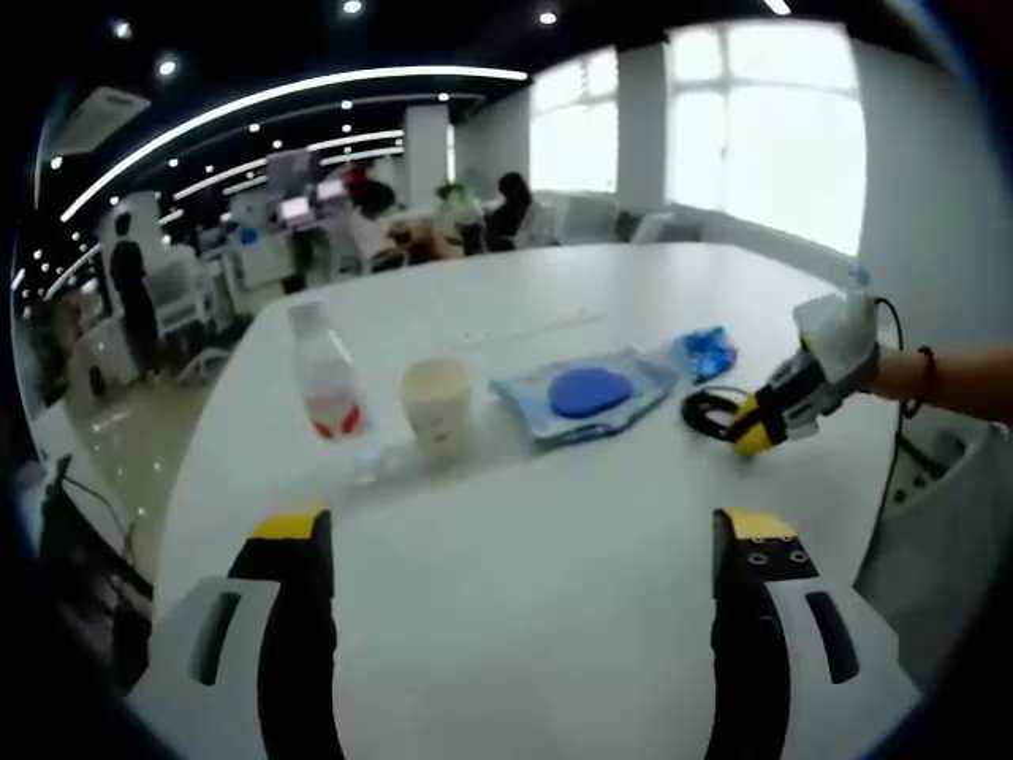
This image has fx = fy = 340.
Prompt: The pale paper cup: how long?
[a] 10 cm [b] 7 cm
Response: [a]

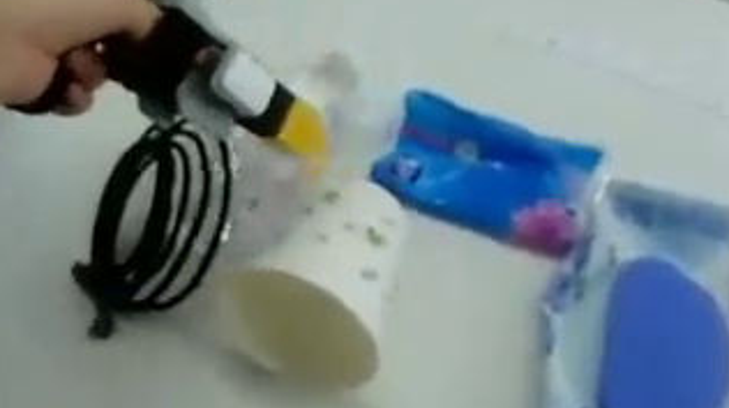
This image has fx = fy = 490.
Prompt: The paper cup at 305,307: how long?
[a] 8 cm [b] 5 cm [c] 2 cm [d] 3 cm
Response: [a]

